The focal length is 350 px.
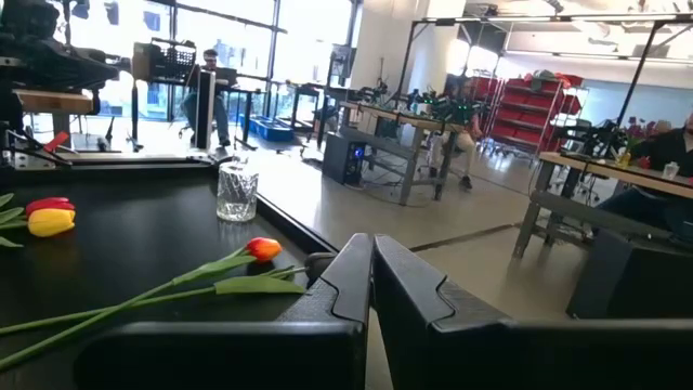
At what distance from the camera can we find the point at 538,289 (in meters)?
2.26

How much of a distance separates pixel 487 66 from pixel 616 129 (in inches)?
112.93

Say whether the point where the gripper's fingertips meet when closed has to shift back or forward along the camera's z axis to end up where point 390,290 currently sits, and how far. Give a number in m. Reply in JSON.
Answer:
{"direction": "back", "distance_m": 0.027}

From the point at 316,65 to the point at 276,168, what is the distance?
1.60 metres

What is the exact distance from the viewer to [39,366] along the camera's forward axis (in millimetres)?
265

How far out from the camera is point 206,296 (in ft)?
1.24

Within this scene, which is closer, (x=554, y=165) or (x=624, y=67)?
(x=554, y=165)

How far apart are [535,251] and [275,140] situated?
11.231 ft

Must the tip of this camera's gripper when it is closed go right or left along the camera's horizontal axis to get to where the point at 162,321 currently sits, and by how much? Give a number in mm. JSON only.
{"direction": "left", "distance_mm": 181}

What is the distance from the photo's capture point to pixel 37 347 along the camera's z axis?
27.7 centimetres

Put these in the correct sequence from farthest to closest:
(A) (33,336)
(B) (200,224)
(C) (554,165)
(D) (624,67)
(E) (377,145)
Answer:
(D) (624,67)
(E) (377,145)
(C) (554,165)
(B) (200,224)
(A) (33,336)

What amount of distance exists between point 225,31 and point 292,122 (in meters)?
1.34

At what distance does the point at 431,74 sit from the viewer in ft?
14.40

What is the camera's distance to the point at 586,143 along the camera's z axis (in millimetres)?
2511

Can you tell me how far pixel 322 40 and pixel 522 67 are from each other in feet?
9.50

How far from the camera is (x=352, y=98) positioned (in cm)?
409.1

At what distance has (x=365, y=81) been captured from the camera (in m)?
4.44

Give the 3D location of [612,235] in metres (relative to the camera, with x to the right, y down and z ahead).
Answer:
(1.362, 0.225, 1.773)

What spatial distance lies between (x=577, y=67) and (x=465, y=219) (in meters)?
3.17

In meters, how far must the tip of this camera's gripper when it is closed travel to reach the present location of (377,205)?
3.24

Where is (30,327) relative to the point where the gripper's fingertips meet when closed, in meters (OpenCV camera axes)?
(-0.277, 0.097, 0.188)

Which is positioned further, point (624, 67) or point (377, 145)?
point (624, 67)

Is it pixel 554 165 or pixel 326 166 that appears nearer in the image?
pixel 554 165

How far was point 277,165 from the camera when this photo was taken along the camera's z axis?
405.5 cm

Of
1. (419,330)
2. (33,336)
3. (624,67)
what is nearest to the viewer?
(419,330)

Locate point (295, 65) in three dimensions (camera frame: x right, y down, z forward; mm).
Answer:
(-632, -1611, 4507)

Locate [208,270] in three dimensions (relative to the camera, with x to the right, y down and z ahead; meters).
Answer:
(-0.153, 0.089, 0.397)
